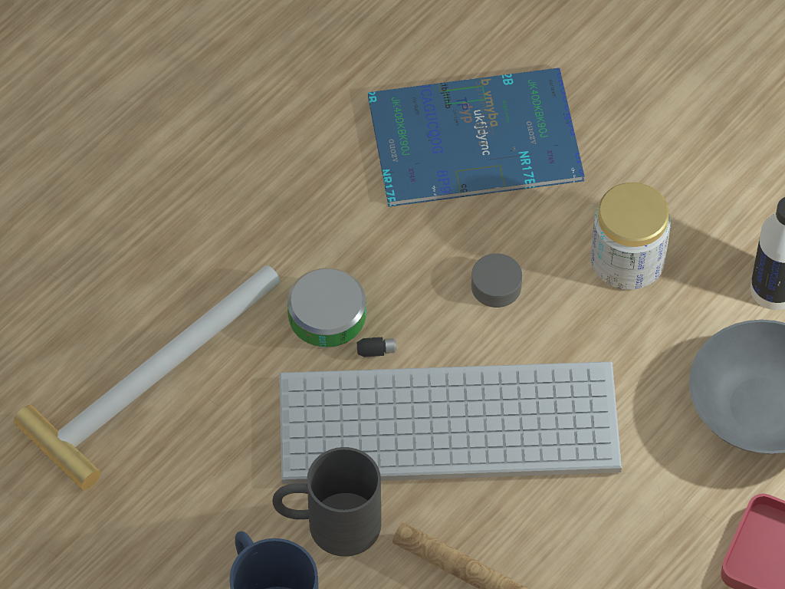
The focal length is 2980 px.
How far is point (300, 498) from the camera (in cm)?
312.7
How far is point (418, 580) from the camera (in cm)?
307.6
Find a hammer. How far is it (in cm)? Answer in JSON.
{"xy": [136, 383], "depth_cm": 317.3}
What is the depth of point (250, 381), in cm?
320.2
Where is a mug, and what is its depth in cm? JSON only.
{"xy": [339, 501], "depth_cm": 312.1}
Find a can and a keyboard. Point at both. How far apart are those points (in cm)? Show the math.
Can: pixel (326, 307), depth ≈ 320.9 cm
Keyboard: pixel (454, 420), depth ≈ 315.7 cm
Difference in the image plane ≈ 18.2 cm
Depth difference = 320.9 - 315.7 = 5.2 cm
Total distance = sqrt(difference in the image plane^2 + depth difference^2) = sqrt(18.2^2 + 5.2^2) = 18.9 cm
